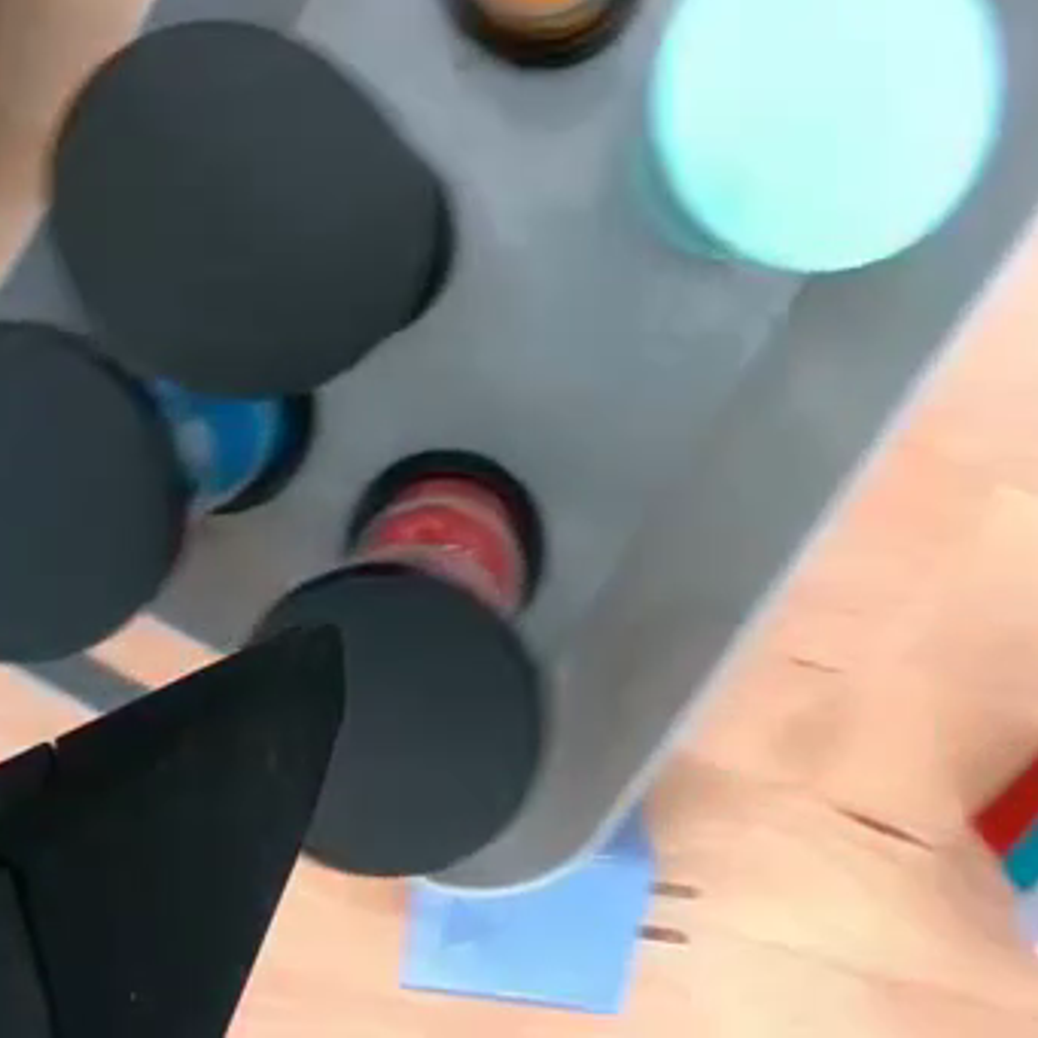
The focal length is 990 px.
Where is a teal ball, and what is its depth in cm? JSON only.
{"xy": [820, 95], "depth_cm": 12.7}
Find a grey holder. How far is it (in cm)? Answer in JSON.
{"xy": [841, 400], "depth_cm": 17.8}
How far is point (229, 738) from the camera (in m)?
0.083
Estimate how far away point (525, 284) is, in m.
0.226
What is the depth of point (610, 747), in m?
0.189
